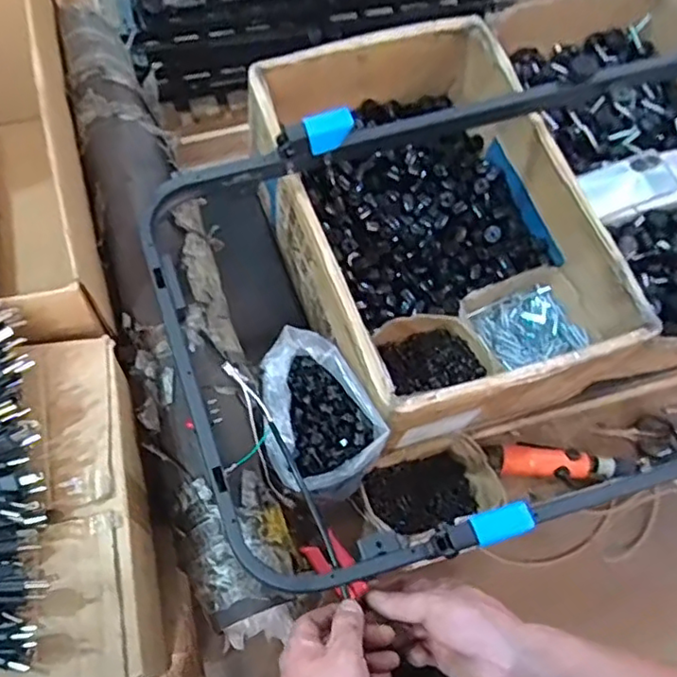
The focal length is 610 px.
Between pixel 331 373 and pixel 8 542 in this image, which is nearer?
pixel 8 542

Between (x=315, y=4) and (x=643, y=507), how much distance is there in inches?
63.34

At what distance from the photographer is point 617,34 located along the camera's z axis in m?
1.177

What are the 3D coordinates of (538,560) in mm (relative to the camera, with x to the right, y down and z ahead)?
(467, 533, 1464)

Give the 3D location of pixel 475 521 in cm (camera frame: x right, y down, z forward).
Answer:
(12.2, 16.9, 55.9)

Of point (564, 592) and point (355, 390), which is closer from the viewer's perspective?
point (355, 390)

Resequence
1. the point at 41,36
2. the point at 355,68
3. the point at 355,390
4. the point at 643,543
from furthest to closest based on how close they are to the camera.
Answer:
the point at 643,543, the point at 355,68, the point at 41,36, the point at 355,390

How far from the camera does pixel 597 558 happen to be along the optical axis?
1.441m

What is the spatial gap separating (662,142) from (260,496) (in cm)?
88.8

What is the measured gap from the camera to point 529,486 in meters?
0.889

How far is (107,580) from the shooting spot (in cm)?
49.6

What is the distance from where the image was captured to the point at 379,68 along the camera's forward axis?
984 mm

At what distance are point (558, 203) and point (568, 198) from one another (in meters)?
0.022

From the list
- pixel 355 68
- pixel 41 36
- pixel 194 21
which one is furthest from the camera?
pixel 194 21

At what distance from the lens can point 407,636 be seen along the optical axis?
60.1 centimetres

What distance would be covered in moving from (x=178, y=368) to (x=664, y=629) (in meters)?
1.349

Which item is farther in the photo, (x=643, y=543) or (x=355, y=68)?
(x=643, y=543)

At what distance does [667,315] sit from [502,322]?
230 millimetres

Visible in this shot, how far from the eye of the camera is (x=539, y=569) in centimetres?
146.4

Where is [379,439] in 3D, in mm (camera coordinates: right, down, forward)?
(42, 112, 663)

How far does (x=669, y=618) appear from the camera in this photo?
4.647 feet

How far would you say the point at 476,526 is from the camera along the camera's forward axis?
55.7 centimetres

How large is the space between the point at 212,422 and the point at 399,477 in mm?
320
